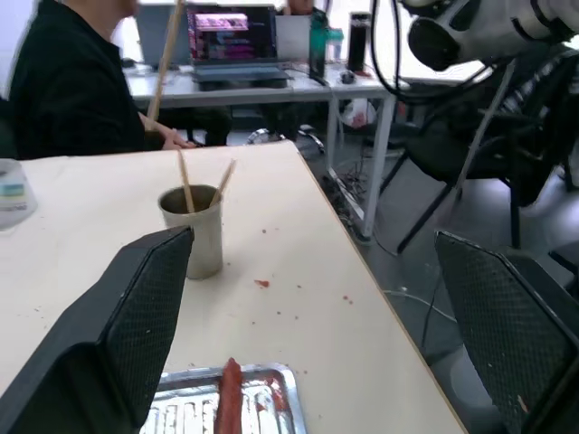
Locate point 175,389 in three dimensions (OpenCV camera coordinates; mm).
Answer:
(-85, 128, 266)

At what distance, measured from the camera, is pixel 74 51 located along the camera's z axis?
2.658 ft

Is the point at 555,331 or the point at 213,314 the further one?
the point at 213,314

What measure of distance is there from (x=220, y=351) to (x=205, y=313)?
5.1cm

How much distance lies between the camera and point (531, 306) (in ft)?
0.217

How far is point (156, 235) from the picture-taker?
89mm

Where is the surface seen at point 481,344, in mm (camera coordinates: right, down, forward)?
(43, 28, 80)

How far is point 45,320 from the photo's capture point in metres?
0.336

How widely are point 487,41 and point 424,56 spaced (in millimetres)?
53

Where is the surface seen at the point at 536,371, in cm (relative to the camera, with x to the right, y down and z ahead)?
(4.5, 2.8, 6.5)

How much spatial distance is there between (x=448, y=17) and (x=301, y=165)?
374 millimetres

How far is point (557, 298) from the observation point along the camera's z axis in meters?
0.066

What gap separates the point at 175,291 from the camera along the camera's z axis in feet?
0.284

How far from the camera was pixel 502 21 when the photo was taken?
284mm

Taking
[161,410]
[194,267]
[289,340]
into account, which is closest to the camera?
[161,410]

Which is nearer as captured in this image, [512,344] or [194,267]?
[512,344]

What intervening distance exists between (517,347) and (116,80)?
1.008 metres

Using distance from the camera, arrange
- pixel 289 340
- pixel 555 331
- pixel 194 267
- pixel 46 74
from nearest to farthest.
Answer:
1. pixel 555 331
2. pixel 289 340
3. pixel 194 267
4. pixel 46 74

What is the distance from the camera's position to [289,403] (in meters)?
0.257

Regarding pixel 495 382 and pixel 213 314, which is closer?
pixel 495 382

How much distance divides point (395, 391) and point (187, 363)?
0.168 m

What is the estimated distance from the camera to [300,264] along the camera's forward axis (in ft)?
1.342

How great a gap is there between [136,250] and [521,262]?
0.271ft
